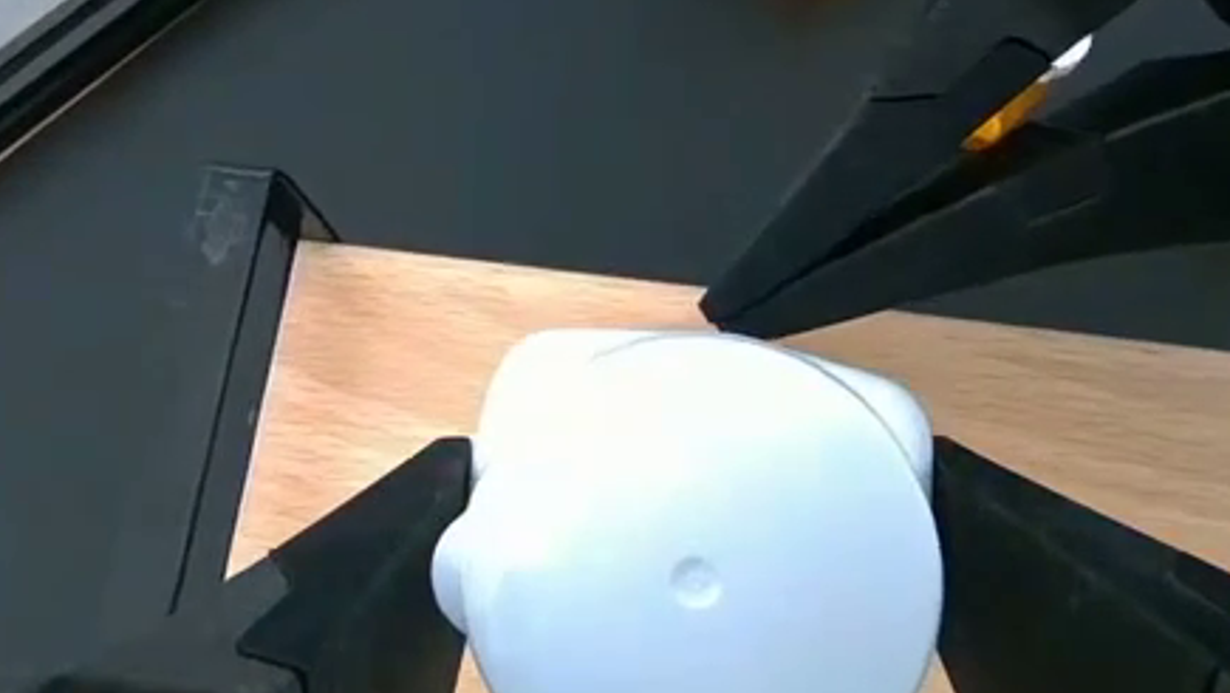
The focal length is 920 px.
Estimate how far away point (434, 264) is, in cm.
17.1
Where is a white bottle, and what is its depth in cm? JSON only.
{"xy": [685, 569], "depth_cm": 7.1}
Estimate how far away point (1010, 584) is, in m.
0.08
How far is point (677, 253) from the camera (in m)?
0.32
